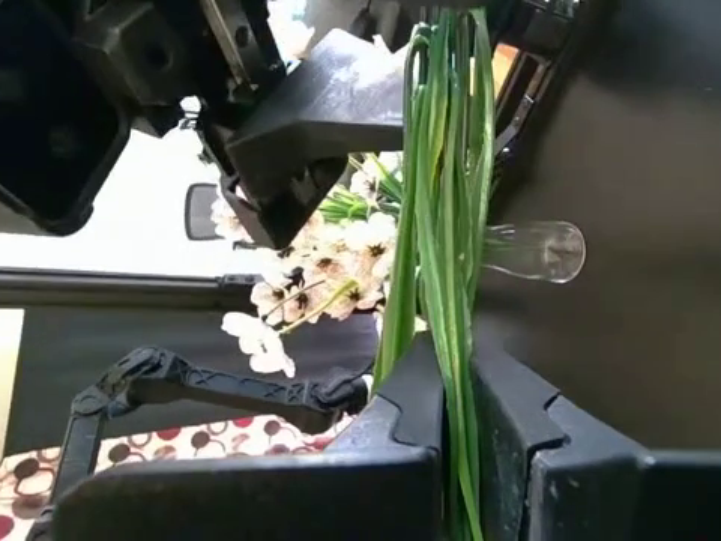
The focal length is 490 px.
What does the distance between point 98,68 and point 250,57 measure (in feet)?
0.132

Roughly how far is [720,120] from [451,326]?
358 mm

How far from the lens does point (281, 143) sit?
16.0cm

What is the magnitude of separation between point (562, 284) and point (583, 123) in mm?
159

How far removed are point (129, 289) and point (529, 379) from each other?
0.528 m

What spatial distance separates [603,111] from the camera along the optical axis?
1.417ft

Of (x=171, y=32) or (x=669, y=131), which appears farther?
(x=669, y=131)

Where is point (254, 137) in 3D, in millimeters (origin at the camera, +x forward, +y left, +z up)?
(159, 33, 42)

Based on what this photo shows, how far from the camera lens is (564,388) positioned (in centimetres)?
46.0

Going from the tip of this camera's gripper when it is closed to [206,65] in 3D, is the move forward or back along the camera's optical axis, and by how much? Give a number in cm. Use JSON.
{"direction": "forward", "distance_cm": 5.0}

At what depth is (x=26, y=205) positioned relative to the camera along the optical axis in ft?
0.442

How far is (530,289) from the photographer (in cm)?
51.4

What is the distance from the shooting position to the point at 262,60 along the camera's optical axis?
155mm

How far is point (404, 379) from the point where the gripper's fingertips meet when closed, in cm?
3.2

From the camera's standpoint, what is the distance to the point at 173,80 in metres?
0.151

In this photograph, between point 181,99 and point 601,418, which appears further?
point 601,418

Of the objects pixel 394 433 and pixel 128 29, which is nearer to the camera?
pixel 394 433

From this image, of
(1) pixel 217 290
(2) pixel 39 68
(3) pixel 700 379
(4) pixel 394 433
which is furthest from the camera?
(1) pixel 217 290

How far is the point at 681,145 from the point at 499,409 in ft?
1.262

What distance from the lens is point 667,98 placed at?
36.8 centimetres

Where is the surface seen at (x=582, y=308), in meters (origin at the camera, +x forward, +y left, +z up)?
(0.442, -0.211, -0.036)

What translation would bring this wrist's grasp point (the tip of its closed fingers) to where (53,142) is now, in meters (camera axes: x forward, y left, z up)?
(0.029, 0.103, 0.052)

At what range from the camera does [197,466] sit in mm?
37

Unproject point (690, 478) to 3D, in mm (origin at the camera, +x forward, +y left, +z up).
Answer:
(33, -24, -15)

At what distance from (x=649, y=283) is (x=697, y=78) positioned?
0.532ft

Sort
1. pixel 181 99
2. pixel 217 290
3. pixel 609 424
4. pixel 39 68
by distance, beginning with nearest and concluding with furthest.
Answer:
1. pixel 39 68
2. pixel 181 99
3. pixel 609 424
4. pixel 217 290

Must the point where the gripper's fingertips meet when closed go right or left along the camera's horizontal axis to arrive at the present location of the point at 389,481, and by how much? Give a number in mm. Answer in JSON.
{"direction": "left", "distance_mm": 21}
